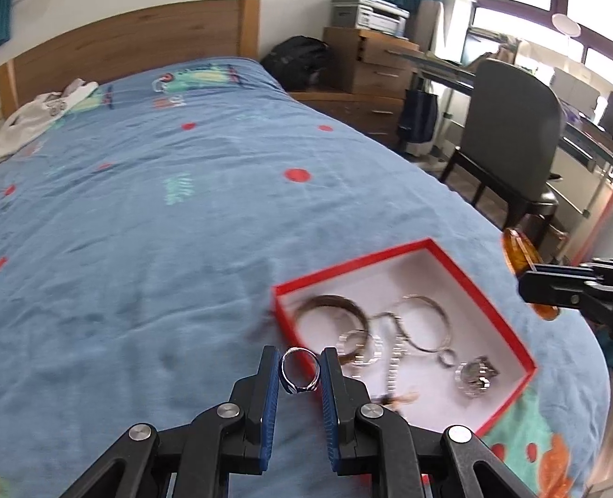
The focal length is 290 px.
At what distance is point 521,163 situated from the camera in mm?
774

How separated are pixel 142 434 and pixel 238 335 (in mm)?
191

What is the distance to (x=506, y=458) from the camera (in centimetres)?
16.4

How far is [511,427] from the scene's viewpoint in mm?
187

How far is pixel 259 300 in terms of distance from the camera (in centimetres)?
27.5

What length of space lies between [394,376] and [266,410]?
197mm

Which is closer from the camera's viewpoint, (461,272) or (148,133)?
(461,272)

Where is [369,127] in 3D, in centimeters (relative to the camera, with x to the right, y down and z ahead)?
(40.5, -78.5, 170.4)

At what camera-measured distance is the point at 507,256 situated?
0.489 ft

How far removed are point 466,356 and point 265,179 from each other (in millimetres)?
388

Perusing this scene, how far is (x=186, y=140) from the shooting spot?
0.58 meters

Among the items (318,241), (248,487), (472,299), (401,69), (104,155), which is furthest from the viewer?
(401,69)

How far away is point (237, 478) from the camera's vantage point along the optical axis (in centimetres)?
15.6

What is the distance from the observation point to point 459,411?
0.21 meters

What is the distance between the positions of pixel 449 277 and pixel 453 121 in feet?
5.70

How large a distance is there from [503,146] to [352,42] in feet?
3.44

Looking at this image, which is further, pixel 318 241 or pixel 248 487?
pixel 318 241

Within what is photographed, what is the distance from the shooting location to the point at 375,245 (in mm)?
360

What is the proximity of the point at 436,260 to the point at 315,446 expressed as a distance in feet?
0.81

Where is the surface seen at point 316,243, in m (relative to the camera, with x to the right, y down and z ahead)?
(0.012, -0.007, 0.351)

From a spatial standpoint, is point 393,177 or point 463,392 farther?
point 393,177

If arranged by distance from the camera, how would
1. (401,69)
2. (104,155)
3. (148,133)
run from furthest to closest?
1. (401,69)
2. (148,133)
3. (104,155)

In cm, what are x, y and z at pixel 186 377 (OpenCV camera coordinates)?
(-10.2, 10.7, 20.9)
